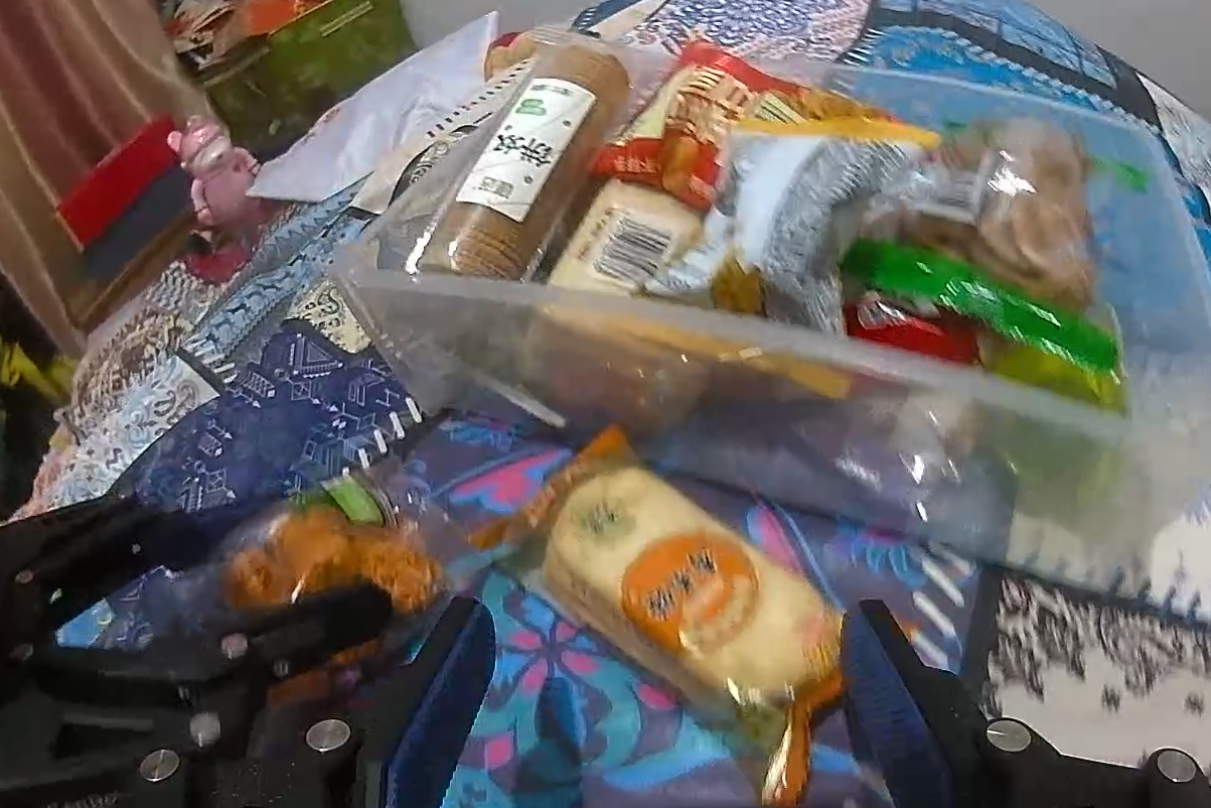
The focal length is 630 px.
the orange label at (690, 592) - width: 3.0cm
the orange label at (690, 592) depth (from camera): 13.6cm
